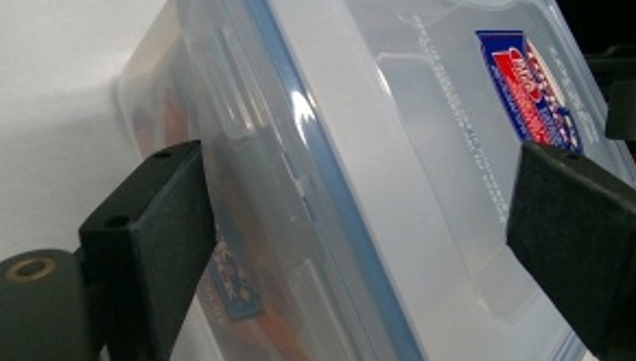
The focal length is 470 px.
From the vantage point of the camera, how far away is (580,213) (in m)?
0.080

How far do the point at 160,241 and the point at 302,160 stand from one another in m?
0.027

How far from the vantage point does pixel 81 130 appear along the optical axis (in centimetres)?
12.4

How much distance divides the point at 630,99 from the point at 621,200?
0.128 meters

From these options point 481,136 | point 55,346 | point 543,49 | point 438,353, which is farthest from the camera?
point 543,49

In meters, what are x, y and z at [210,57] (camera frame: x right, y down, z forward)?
(-0.020, -0.023, 0.089)

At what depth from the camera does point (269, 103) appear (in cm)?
8.3

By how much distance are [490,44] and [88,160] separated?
120 millimetres

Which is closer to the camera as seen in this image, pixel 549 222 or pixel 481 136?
pixel 549 222

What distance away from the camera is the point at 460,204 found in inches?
4.15

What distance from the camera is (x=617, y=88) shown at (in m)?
0.177

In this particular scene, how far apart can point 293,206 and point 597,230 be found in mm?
50

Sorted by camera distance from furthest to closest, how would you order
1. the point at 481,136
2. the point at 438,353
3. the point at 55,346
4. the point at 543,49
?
the point at 543,49 → the point at 481,136 → the point at 438,353 → the point at 55,346

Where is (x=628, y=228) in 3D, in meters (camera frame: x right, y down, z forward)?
(0.047, 0.007, 0.069)

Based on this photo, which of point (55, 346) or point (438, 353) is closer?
point (55, 346)

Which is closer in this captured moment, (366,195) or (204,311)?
(366,195)

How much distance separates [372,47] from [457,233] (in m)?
0.045

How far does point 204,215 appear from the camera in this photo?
0.094 meters

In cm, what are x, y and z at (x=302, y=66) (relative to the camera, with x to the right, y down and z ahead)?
(-0.3, -2.1, 8.7)

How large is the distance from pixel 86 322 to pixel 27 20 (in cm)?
10.1

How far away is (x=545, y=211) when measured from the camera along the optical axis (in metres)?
0.090

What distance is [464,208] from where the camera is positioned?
0.102 m

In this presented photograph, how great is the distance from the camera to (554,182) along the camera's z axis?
0.287ft
